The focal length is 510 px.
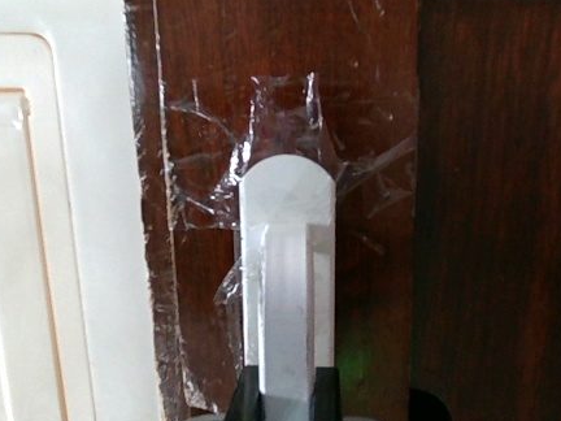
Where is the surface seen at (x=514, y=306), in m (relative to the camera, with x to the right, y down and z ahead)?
(0.088, 0.036, 0.183)

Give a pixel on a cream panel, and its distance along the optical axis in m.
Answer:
(20, 241), 0.199 m

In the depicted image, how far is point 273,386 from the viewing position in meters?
0.141

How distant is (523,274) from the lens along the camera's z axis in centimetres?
18.0

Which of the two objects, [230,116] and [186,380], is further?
[186,380]

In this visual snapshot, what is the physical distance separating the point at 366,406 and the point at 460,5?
144 millimetres

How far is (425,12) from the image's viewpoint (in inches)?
6.36

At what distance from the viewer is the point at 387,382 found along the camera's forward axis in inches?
7.14

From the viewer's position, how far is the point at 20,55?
0.183 metres

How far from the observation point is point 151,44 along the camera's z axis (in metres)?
0.170

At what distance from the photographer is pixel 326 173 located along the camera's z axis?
0.523ft

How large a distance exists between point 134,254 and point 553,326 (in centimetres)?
16.3

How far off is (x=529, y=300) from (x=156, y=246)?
0.140 meters

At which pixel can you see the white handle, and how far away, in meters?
[287, 280], 0.140 meters

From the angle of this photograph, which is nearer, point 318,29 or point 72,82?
point 318,29

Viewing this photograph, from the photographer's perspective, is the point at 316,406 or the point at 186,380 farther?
the point at 186,380

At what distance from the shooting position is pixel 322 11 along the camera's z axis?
0.158 meters

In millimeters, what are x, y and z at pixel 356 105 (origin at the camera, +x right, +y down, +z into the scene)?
(25, -34, 162)

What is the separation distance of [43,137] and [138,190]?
3.9cm
